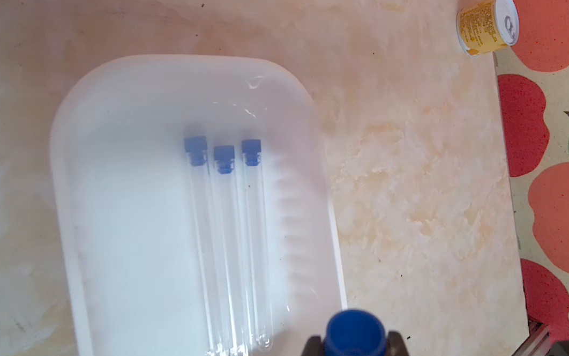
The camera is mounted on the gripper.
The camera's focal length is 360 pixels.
the spot at (387, 87) z distance from camera (centimetres): 41.3
the spot at (261, 133)-to-spot at (471, 95) depth gap (centimetres): 20.5
measured depth of the spot at (529, 215) (centimetres): 62.6
measured depth of the spot at (6, 99) (centimetres): 23.8
the spot at (556, 32) z distance from camera (centimetres): 54.0
